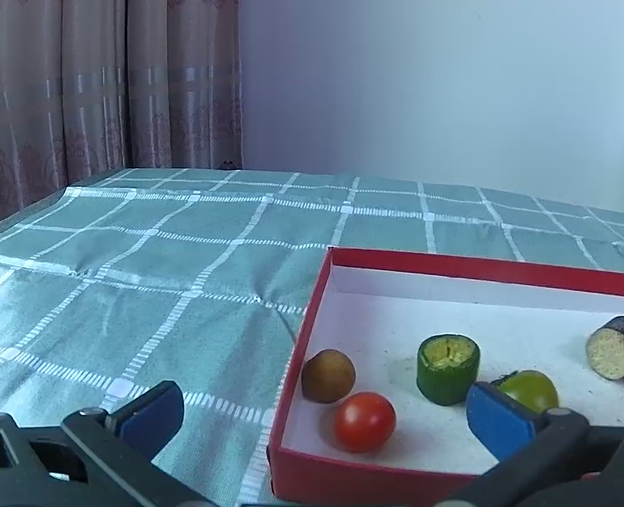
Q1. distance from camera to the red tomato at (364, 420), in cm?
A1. About 18.0cm from the camera.

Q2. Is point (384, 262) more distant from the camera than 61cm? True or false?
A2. False.

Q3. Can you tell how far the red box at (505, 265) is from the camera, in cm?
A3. Its depth is about 30.2cm.

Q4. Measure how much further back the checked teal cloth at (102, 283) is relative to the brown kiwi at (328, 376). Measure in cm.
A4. The gap is 11.9cm.

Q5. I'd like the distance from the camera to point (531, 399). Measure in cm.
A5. Point (531, 399) sits about 17.4cm away.

